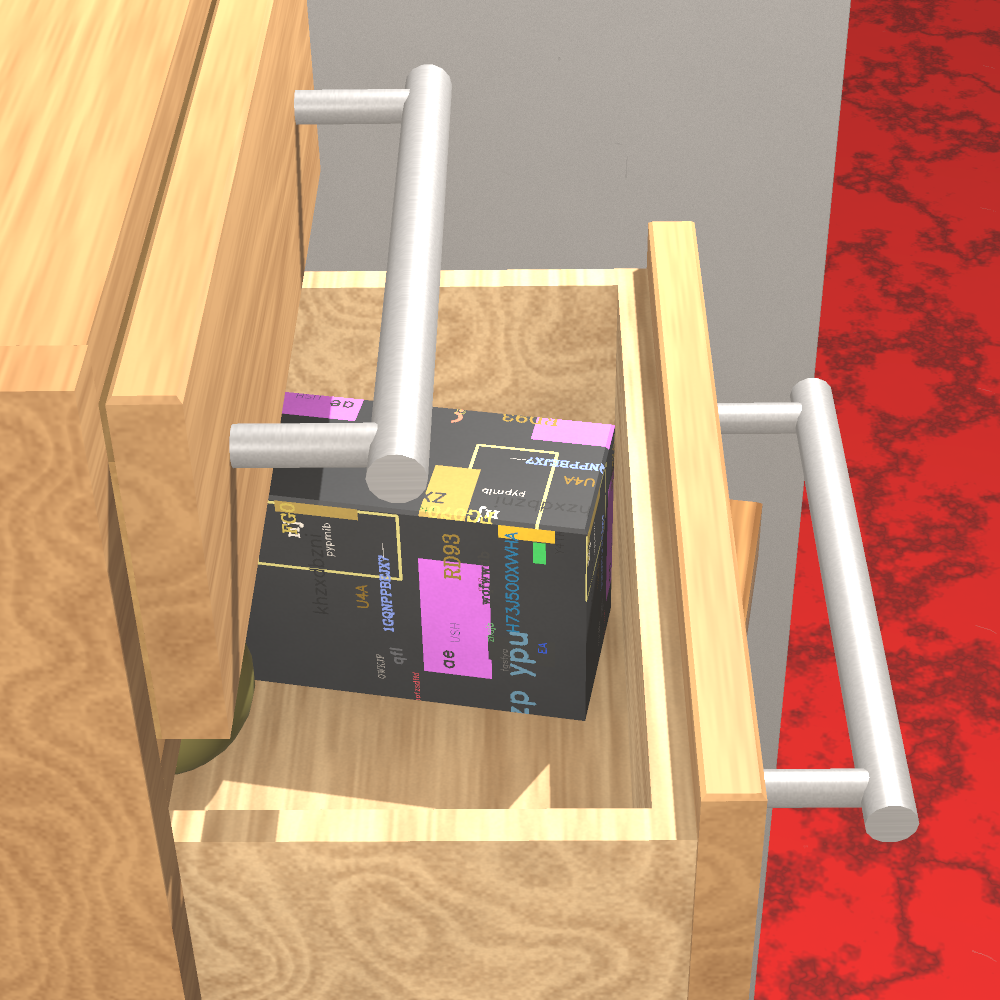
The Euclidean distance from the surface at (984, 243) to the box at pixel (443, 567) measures 72.4 inches.
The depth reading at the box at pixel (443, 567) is 18.2 inches.
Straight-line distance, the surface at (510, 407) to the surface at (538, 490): 3.7 inches.
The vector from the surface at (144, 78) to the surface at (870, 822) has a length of 8.0 inches.
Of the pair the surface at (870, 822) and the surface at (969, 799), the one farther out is the surface at (969, 799).
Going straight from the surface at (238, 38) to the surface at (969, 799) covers 49.9 inches.
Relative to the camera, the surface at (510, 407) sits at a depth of 21.7 inches.
